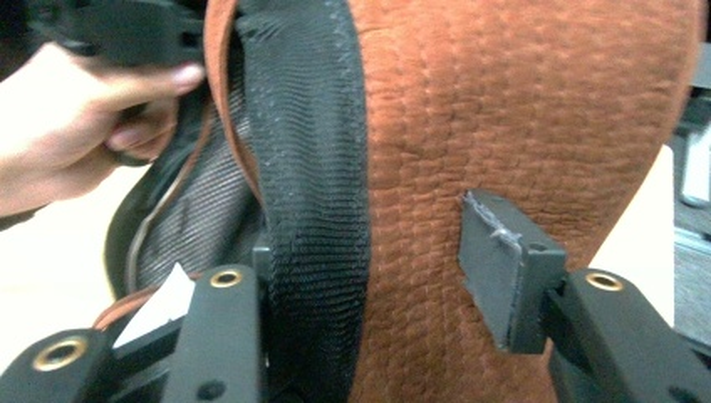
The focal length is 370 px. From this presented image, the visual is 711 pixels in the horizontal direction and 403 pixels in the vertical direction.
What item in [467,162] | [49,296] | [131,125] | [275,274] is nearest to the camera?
[275,274]

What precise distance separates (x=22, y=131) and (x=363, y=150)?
16.5 cm

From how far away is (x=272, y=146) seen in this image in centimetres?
8.4

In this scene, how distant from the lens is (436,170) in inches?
3.89

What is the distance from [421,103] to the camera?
10.1 centimetres

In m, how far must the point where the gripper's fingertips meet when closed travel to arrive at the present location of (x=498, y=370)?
0.068

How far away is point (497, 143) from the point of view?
0.101m

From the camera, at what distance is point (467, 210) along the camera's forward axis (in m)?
0.101

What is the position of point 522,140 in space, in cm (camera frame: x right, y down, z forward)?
(4.7, -1.7, 10.1)

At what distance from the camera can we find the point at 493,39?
9.2 centimetres

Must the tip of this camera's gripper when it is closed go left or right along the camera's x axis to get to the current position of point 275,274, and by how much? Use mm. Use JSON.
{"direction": "left", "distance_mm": 26}

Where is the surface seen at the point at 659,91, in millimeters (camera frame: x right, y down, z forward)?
(84, -31, 100)

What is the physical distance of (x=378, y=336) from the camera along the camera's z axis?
104mm

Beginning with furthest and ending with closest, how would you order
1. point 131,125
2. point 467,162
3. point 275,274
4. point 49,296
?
point 49,296, point 131,125, point 467,162, point 275,274

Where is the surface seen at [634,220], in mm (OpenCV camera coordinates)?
(290, 19, 373)

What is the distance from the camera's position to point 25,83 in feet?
0.509

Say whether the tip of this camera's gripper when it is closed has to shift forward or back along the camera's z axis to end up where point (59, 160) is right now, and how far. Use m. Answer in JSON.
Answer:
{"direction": "forward", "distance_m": 0.060}

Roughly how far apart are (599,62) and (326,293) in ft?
0.302

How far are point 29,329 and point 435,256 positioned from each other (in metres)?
0.386

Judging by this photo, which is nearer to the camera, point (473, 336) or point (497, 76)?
point (497, 76)

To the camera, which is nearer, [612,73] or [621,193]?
[612,73]

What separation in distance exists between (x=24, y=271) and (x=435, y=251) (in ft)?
1.462

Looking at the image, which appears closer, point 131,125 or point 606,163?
point 606,163

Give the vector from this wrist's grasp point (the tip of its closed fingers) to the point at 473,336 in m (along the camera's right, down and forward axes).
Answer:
(0.031, 0.037, 0.009)

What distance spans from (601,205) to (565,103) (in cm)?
4.3

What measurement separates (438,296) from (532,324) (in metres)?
0.037

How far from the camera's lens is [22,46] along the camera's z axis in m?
0.151
